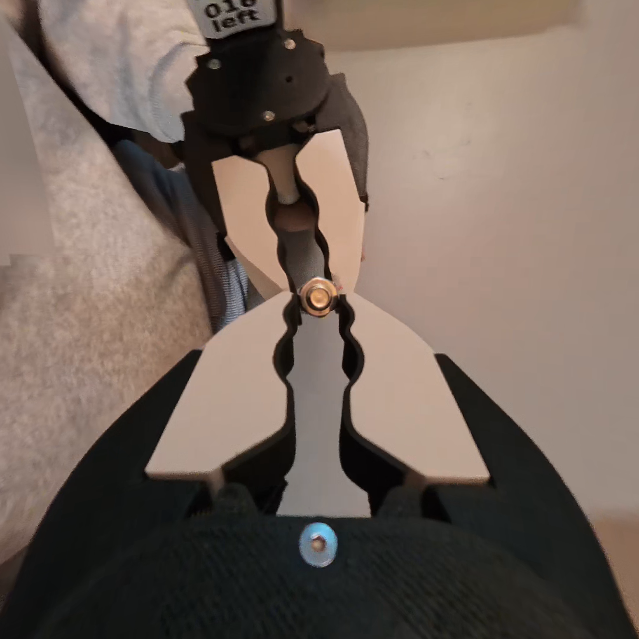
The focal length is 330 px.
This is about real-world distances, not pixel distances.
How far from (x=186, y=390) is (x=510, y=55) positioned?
0.41 m

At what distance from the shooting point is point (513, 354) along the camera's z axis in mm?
266

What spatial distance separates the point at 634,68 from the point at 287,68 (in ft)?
1.14

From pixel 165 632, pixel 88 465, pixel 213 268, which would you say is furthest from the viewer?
pixel 213 268

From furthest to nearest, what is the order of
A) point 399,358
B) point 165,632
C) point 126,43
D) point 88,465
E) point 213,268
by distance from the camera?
point 213,268 > point 126,43 > point 399,358 > point 88,465 > point 165,632

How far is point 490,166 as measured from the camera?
29.4 centimetres

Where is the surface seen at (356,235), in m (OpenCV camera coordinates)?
(0.018, -0.041, 0.162)

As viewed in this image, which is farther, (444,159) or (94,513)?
(444,159)

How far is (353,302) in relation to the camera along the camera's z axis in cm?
12.1

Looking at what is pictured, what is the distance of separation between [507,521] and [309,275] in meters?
0.24

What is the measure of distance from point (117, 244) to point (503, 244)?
1.061ft

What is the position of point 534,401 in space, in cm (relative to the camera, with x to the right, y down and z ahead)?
(16.8, 6.3, 25.9)

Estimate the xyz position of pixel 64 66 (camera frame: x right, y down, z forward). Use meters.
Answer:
(-0.199, -0.198, 0.257)

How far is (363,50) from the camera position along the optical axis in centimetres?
32.2

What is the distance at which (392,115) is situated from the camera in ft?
1.01

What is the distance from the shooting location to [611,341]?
26.3 cm

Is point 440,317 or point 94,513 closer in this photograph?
point 94,513

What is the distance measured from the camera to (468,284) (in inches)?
10.93

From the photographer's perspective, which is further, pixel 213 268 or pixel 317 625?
pixel 213 268

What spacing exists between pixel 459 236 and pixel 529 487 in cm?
25.8

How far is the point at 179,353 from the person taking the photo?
27.2 centimetres

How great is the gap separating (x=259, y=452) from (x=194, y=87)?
0.614 feet

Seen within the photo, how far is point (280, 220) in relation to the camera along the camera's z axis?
22.5 centimetres
